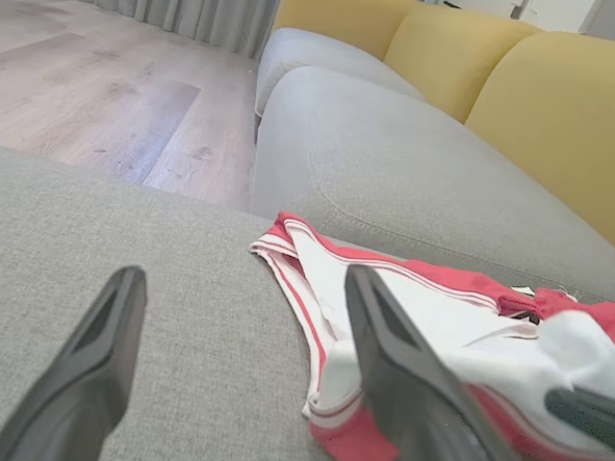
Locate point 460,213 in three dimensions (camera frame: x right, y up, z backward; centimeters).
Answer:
(20.0, 2.2, -70.3)

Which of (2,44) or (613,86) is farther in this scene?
(2,44)

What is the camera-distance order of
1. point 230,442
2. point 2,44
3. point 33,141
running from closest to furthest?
point 230,442 < point 33,141 < point 2,44

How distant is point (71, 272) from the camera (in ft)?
0.855

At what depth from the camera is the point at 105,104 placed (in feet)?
5.475

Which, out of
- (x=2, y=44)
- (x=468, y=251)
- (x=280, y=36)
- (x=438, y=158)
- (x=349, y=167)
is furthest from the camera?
(x=280, y=36)

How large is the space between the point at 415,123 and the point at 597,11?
1.079 metres

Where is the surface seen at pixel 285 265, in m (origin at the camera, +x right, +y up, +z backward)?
(-0.015, -0.024, -0.345)

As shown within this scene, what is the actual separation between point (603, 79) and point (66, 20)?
2563 mm

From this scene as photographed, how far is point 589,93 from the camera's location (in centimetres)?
118.0

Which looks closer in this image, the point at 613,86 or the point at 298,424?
the point at 298,424

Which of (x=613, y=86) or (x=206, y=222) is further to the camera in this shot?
(x=613, y=86)

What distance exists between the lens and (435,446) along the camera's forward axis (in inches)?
2.83

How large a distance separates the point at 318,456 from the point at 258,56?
361.5cm

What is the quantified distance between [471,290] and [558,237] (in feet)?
1.466

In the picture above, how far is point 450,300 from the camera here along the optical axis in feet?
1.182

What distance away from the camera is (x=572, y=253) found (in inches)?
29.00

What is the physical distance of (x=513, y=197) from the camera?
2.760ft

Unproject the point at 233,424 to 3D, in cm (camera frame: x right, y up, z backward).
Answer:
(-3.1, -8.3, -21.3)

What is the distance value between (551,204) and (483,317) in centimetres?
68.1

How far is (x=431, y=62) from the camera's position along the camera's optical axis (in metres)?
2.098

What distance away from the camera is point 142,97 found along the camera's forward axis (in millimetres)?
1875

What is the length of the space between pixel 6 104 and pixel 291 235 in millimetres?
1370
